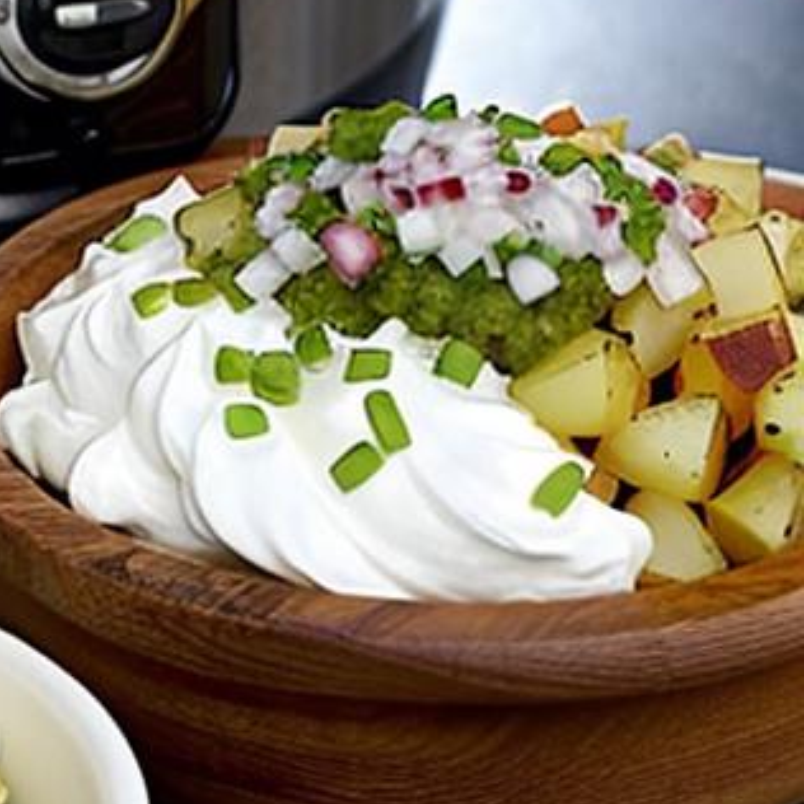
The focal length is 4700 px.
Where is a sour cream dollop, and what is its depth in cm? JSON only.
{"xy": [278, 482], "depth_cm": 87.9}
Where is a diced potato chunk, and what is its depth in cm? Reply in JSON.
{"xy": [670, 449], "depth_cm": 89.1}
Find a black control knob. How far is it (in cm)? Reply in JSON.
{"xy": [85, 1], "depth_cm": 102.5}
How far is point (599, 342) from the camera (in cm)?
89.8
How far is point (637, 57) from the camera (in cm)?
130.3
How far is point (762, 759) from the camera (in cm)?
88.6
